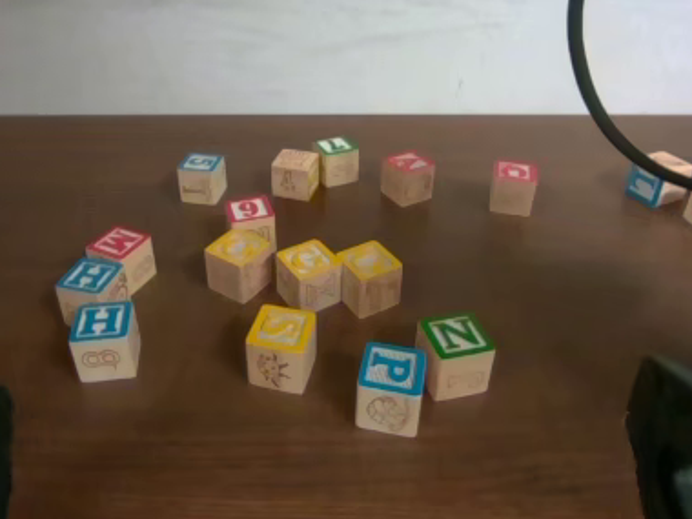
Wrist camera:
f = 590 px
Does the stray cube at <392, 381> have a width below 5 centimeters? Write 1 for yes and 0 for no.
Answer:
1
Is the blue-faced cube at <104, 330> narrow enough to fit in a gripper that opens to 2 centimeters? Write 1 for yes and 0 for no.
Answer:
0
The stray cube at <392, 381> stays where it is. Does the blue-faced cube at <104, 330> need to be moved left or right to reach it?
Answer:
right
